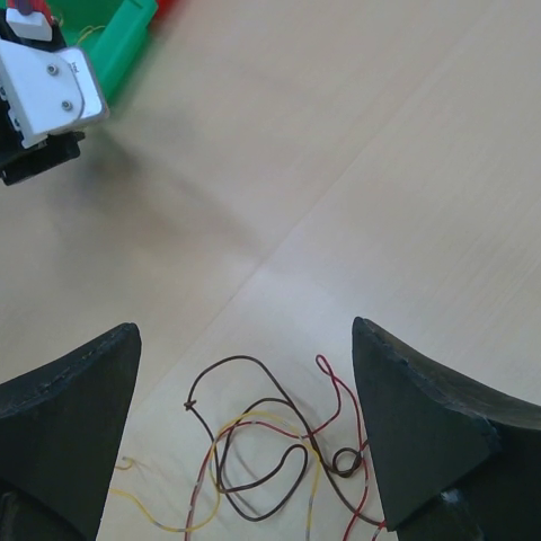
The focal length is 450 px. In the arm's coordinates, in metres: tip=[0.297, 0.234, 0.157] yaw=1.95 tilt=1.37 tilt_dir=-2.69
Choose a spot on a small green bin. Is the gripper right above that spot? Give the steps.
Small green bin: at (118, 21)
Going straight down, the gripper lands at: (330, 406)
Gap right in the picture ≈ -0.157 m
Gap up in the picture ≈ 0.353 m
Picture right, in the arm's axes = (cos(yaw), sin(yaw)) = (cos(1.95), sin(1.95)) = (-0.370, 0.929)
Picture up, in the arm's axes = (-sin(yaw), cos(yaw)) = (-0.929, -0.370)
Move = gap right · picture right + gap up · picture up = -0.157 · (-0.370, 0.929) + 0.353 · (-0.929, -0.370) = (-0.270, -0.276) m
New position = tip + move = (0.297, 0.234) + (-0.270, -0.276) = (0.027, -0.042) m
Distance to move = √((-0.270)² + (-0.276)²) = 0.386 m
Lined up (within 0.02 m)? 0.386 ≥ 0.02, so no
